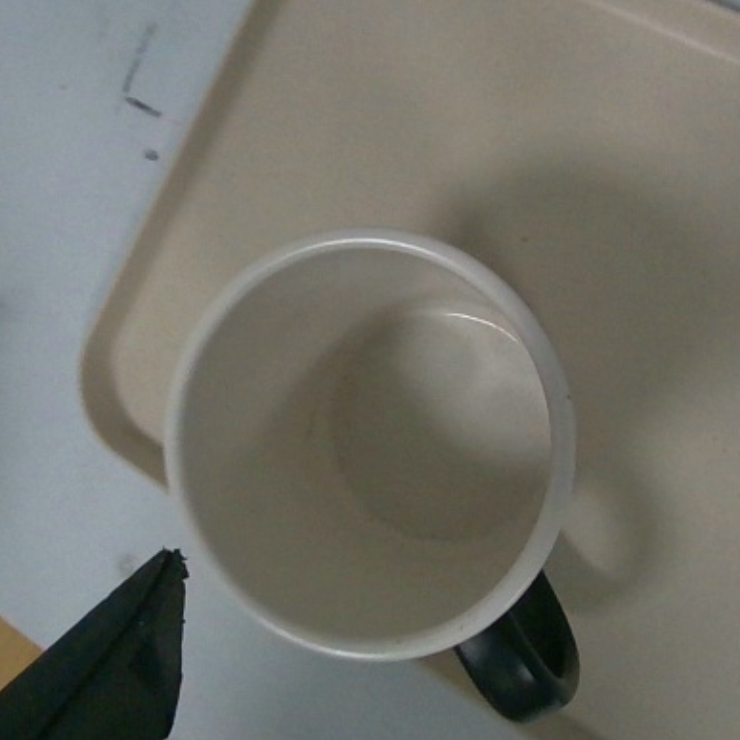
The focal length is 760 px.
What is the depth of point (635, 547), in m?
0.23
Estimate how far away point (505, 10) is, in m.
0.25
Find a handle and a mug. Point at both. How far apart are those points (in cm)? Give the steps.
Handle: at (521, 651), depth: about 18.4 cm
Mug: at (366, 471), depth: about 25.5 cm
Difference in the image plane: about 5.4 cm
Depth difference = 25.5 - 18.4 = 7.1 cm
Straight-line distance = sqrt(difference in the image plane^2 + depth difference^2) = sqrt(5.4^2 + 7.1^2) = 8.9 cm
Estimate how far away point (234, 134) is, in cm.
27.6
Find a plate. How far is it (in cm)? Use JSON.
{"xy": [708, 241], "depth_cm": 23.0}
